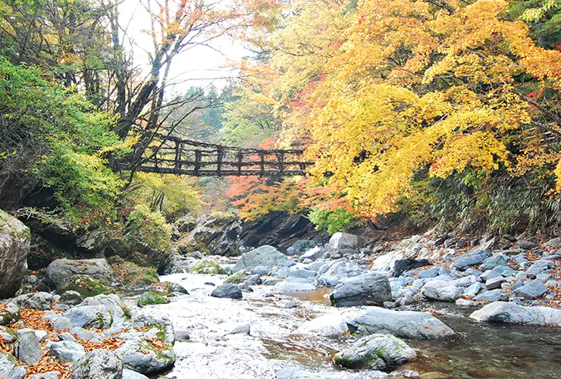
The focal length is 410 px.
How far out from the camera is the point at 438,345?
16.5 feet

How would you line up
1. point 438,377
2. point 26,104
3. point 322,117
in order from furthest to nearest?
point 322,117
point 26,104
point 438,377

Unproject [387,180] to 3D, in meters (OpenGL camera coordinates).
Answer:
(2.09, 0.18, -7.98)

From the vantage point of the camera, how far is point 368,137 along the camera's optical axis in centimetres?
825

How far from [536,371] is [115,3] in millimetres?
12882

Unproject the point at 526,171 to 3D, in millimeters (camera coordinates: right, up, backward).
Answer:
(6116, 443, -10172)

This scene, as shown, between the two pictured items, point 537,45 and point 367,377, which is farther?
point 537,45

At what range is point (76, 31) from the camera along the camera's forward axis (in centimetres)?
1062

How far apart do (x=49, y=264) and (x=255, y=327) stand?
5.45 metres

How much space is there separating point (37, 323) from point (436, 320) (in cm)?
517

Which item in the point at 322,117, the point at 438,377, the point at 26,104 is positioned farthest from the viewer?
the point at 322,117

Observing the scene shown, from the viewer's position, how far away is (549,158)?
7.97m

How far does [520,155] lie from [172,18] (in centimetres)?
996

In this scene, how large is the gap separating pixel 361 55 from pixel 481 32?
2.79 meters

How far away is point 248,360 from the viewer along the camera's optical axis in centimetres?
469

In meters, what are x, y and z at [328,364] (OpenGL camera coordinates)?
(0.54, -1.94, -4.55)

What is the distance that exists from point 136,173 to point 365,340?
11.7 metres

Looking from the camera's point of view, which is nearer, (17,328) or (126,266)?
(17,328)

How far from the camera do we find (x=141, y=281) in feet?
33.9

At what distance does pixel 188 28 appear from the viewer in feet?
39.6

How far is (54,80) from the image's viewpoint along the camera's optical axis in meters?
9.84

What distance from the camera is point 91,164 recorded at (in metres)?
7.80

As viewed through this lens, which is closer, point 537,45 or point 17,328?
point 17,328
